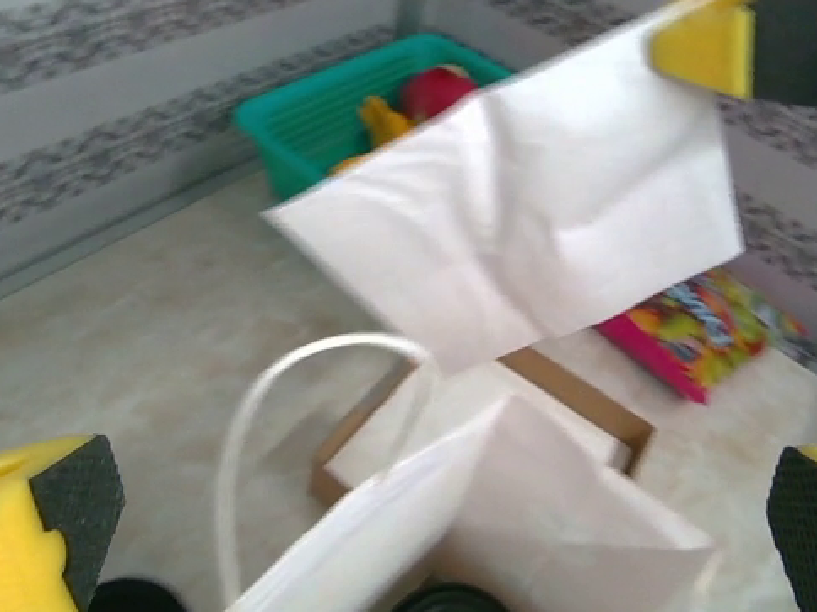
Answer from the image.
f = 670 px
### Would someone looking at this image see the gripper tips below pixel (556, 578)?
no

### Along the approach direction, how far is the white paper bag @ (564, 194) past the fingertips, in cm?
20.6 centimetres

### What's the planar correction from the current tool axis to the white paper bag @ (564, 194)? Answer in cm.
5.4 centimetres to the right and 4.3 centimetres down

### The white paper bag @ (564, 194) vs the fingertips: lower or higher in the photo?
higher

